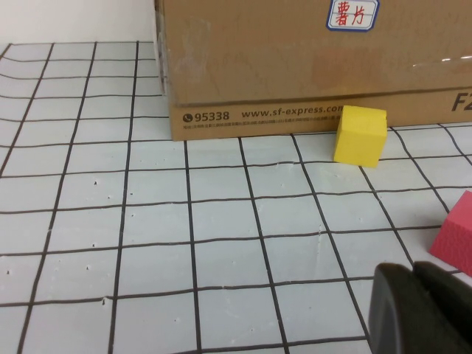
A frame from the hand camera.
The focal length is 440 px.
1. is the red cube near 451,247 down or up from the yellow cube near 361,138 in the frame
down
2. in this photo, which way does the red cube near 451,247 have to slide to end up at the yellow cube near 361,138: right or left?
left
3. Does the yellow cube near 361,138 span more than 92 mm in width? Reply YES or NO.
NO
